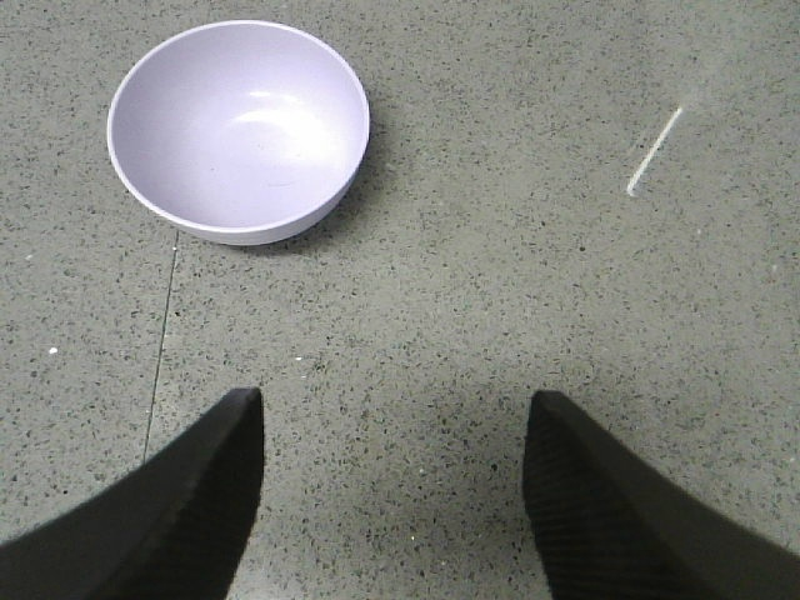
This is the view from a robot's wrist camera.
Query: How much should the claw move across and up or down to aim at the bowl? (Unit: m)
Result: 0.091 m left, then 0.027 m up
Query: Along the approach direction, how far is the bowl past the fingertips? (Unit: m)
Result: approx. 0.282 m
